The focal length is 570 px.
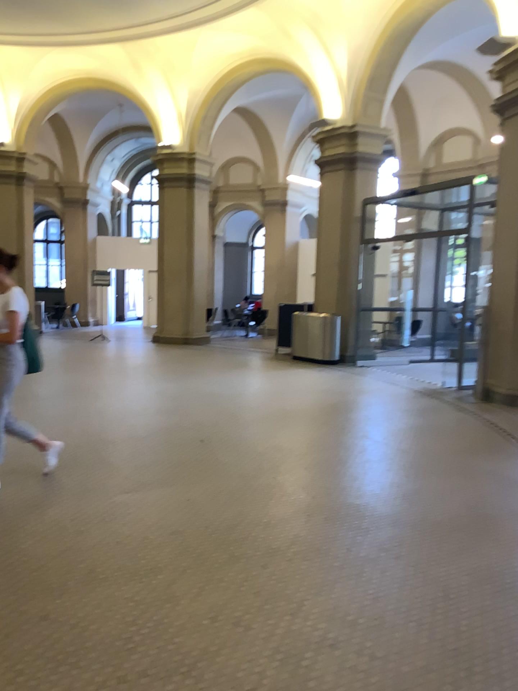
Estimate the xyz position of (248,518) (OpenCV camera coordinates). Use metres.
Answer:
(-0.06, 1.19, 3.75)

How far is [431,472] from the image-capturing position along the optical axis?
4770mm

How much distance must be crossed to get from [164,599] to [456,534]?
1920 mm

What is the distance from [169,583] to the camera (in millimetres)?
2930

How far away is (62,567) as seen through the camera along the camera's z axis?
3.06m

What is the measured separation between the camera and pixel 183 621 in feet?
8.57

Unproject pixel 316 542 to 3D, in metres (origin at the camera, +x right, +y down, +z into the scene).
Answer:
(0.35, 1.23, 3.43)

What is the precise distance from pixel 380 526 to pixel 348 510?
295 millimetres

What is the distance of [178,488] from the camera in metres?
4.23

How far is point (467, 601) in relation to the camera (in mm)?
2848

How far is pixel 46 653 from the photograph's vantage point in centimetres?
236

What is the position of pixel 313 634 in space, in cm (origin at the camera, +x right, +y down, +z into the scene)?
(24, 132, 254)

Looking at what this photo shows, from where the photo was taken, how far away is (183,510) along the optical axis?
152 inches

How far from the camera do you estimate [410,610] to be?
2758mm
